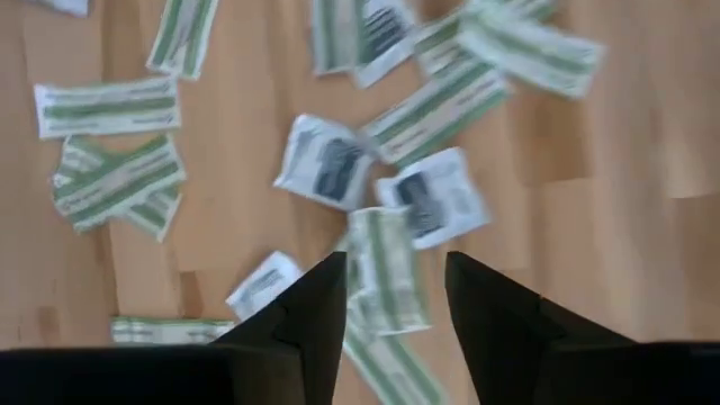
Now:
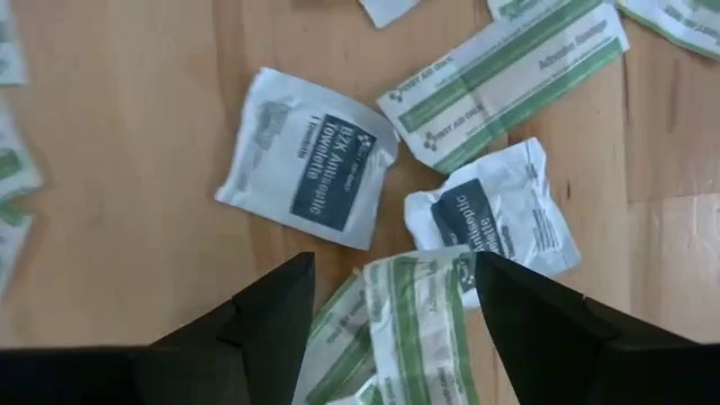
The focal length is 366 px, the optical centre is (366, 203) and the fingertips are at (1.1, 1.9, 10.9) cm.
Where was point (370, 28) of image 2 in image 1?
[358, 88]
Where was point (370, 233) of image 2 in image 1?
[356, 202]
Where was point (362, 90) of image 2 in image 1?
[353, 123]
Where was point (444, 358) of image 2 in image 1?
[404, 277]
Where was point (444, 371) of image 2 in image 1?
[405, 287]
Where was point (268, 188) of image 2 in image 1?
[301, 179]
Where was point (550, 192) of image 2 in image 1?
[467, 179]
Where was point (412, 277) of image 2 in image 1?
[381, 225]
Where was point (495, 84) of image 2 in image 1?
[432, 116]
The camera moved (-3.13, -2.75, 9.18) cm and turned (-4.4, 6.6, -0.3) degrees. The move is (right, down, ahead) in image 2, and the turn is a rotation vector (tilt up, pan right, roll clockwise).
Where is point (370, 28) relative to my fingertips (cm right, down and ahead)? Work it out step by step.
Same point in image 1: (358, 88)
Lens distortion: small
With the camera's turn undone = (358, 88) rotated by (4.4, -6.6, 0.3) degrees = (315, 55)
Parallax in x = 315 − 370 = -55 px
Pixels from centre = 315 − 366 = -51 px
Depth = (focal length × move right − pixels from centre × move ahead) / parallax = (366 × (-3.13) − (-51) × 9.18) / (-55) = (-1145.58 − (-468.18)) / (-55) = -677.4 / (-55) = 12.3 cm
Right of the camera = (x − centre x) × depth / focal length = (370 − 366) × 12.3 / 366 = 0.1 cm
Down from the camera = (y − centre y) × depth / focal length = (28 − 203) × 12.3 / 366 = -5.9 cm
From the fingertips = (right, down, depth) − fingertips = (0.1, -5.9, 12.3) − (1.1, 1.9, 10.9) = (-1.0, -7.8, 1.4) cm
Would closing now pinch that exact spot? no
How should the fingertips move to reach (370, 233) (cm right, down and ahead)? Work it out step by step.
Same point in image 1: (356, 202)
Lens distortion: small
With the camera's turn undone = (356, 202) rotated by (4.4, -6.6, 0.3) degrees = (313, 173)
Parallax in y = 173 − 233 = -60 px
Pixels from centre = 173 − 203 = -30 px
Depth = (focal length × move down − pixels from centre × move ahead) / parallax = (366 × (-2.75) − (-30) × 9.18) / (-60) = (-1006.5 − (-275.4)) / (-60) = -731.1 / (-60) = 12.2 cm
Right of the camera = (x − centre x) × depth / focal length = (370 − 366) × 12.2 / 366 = 0.1 cm
Down from the camera = (y − centre y) × depth / focal length = (233 − 203) × 12.2 / 366 = 1.0 cm
From the fingertips = (right, down, depth) − fingertips = (0.1, 1.0, 12.2) − (1.1, 1.9, 10.9) = (-1.0, -0.9, 1.3) cm
Would closing now pinch that exact spot? maybe
